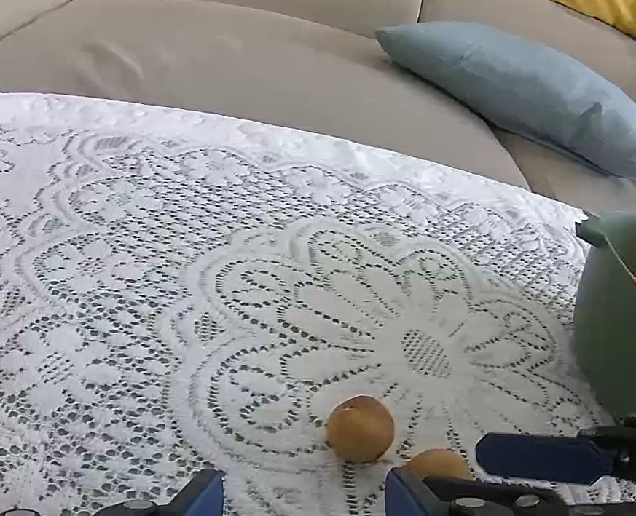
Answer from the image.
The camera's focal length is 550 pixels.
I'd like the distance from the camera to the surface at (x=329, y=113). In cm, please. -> ~56.3 centimetres
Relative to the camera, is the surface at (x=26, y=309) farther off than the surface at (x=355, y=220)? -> no
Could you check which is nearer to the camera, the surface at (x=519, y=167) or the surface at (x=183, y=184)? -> the surface at (x=183, y=184)
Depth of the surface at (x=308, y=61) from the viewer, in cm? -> ~68.3 centimetres
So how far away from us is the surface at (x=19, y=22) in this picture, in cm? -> ~70.2 centimetres
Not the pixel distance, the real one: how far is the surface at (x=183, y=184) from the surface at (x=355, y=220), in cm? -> ~12.0 centimetres
